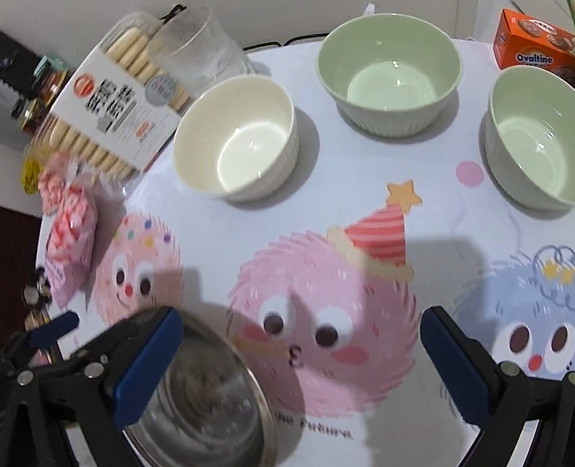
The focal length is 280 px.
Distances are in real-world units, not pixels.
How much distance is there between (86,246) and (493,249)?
1.421 feet

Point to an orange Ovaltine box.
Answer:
(532, 44)

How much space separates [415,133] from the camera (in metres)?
0.212

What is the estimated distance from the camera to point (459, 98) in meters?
0.208

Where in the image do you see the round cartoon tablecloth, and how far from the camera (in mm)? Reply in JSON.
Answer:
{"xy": [358, 225], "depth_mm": 222}

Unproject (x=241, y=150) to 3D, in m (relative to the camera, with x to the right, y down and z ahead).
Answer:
(-0.047, -0.084, 0.277)

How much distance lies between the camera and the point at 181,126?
9.23 inches

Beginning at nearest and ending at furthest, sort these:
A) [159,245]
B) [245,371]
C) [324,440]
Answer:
[245,371], [324,440], [159,245]

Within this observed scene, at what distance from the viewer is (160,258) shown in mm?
288

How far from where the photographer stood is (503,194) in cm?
18.3

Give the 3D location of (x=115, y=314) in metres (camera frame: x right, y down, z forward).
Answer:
(-0.219, 0.104, 0.301)

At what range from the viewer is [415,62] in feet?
0.693

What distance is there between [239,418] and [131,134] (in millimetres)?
324

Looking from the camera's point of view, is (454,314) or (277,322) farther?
(277,322)

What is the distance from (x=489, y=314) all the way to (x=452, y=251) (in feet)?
0.197

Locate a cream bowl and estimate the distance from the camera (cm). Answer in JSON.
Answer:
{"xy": [235, 137], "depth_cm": 28.2}

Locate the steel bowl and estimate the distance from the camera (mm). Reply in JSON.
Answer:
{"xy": [206, 403], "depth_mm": 235}

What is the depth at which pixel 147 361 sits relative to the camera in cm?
7.6

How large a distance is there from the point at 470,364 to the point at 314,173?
0.668 feet

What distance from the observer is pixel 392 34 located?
197mm
